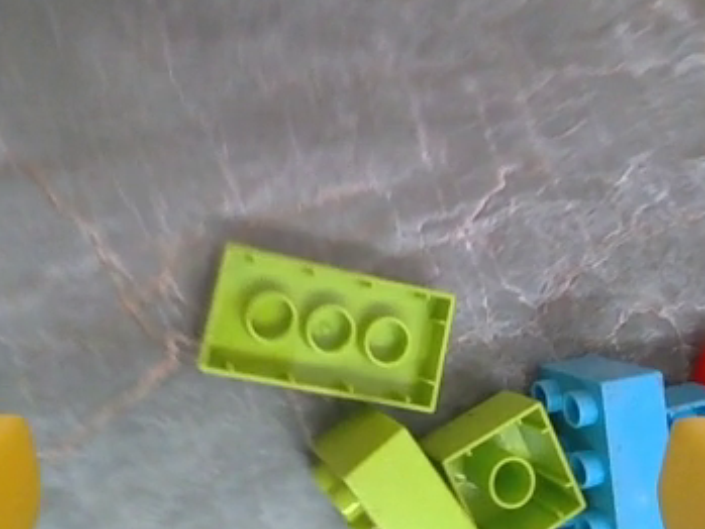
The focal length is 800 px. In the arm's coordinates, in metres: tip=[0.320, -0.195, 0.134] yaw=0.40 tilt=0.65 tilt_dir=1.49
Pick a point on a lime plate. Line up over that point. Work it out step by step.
Lime plate: pixel (330, 326)
Where the gripper would land: (204, 351)
Gap right in the picture: about 0.033 m
Gap up in the picture: about 0.006 m
Picture right, in the arm's axes = (cos(yaw), sin(yaw)) = (cos(0.40), sin(0.40)) = (0.921, 0.389)
Picture up, in the arm's axes = (-sin(yaw), cos(yaw)) = (-0.389, 0.921)
Move = gap right * picture right + gap up * picture up = 0.033 * (0.921, 0.389) + 0.006 * (-0.389, 0.921) = (0.028, 0.018) m
Target = tip + move = (0.320, -0.195) + (0.028, 0.018) = (0.348, -0.177) m
Distance to move = sqrt(0.028^2 + 0.018^2) = 0.033 m
Lined up already (within 0.02 m)? 0.033 >= 0.02, so no
